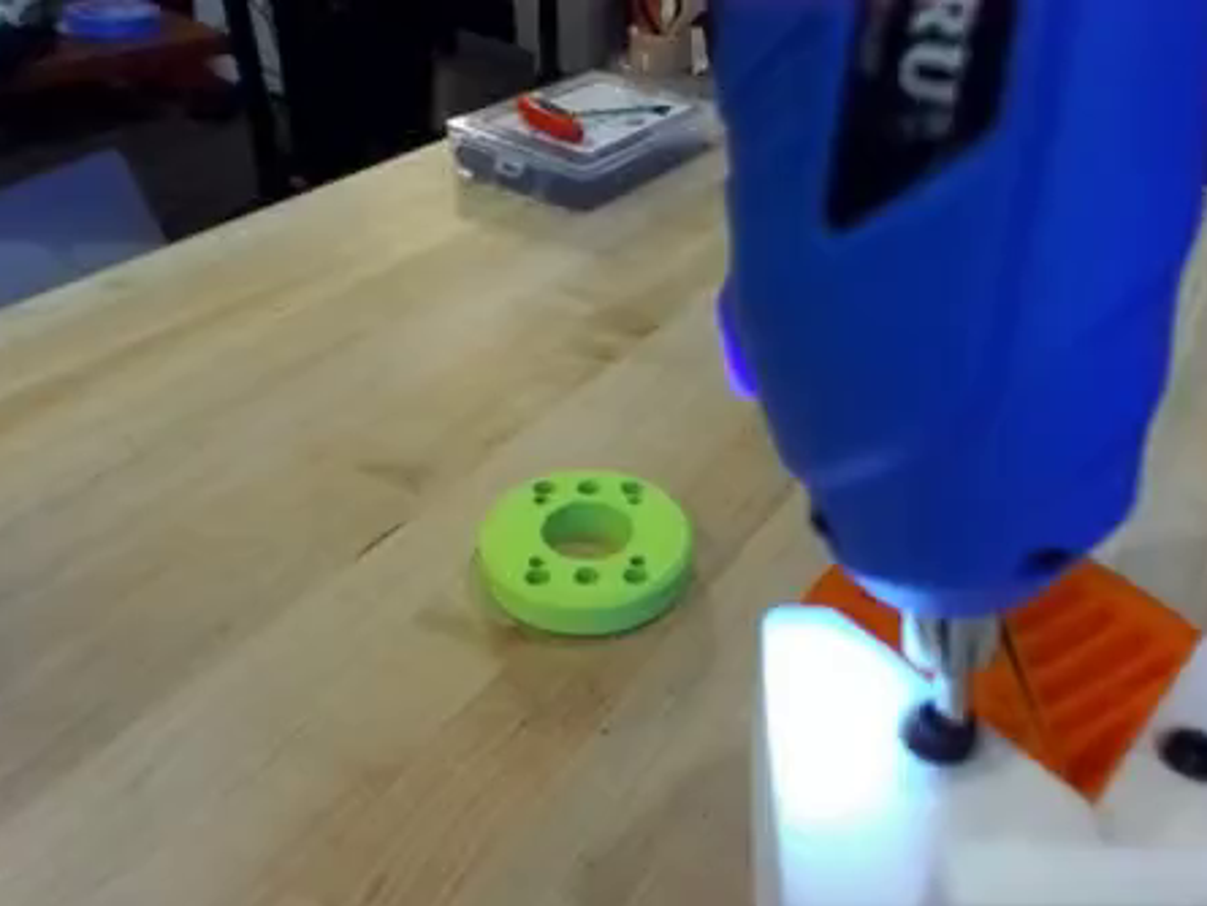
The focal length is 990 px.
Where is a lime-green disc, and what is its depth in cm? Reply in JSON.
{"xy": [589, 538], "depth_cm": 43.0}
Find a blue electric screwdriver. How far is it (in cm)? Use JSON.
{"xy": [975, 134], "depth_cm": 6.5}
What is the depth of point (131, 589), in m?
0.394
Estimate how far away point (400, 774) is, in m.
0.334
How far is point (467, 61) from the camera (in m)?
2.394
